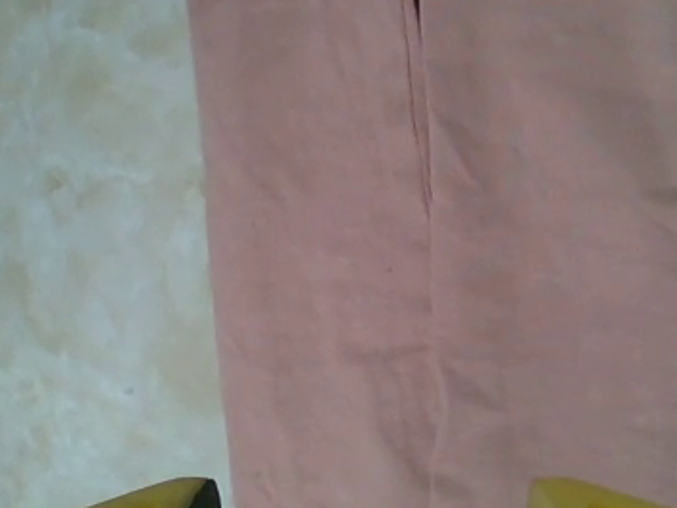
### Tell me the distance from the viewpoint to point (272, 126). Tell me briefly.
Roughly 314 mm.

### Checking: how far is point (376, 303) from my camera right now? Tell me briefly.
Close to 292 mm.

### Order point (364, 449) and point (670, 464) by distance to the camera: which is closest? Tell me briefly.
Point (670, 464) is nearer the lens.

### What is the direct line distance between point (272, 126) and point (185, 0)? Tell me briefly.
Looks like 76 mm.

